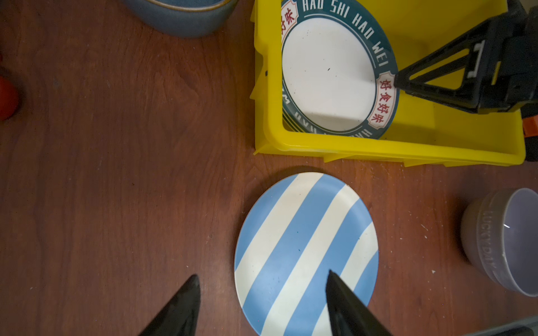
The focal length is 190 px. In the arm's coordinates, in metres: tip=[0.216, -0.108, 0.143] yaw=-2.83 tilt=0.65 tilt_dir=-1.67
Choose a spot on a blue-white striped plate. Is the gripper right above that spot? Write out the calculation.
Blue-white striped plate: at (303, 250)
Spot straight below the gripper: (228, 235)
Gap right in the picture ≈ 0.097 m
Gap up in the picture ≈ -0.022 m
Picture right, in the arm's axes = (cos(yaw), sin(yaw)) = (cos(-2.83), sin(-2.83)) = (-0.952, -0.307)
Picture up, in the arm's axes = (-sin(yaw), cos(yaw)) = (0.307, -0.952)
Move = gap right * picture right + gap up * picture up = 0.097 * (-0.952, -0.307) + (-0.022) * (0.307, -0.952) = (-0.099, -0.009) m
Target = tip + move = (0.216, -0.108) + (-0.099, -0.009) = (0.117, -0.117) m
Distance to move = sqrt((-0.099)^2 + (-0.009)^2) = 0.099 m
Lined up (within 0.02 m)? 0.099 >= 0.02, so no
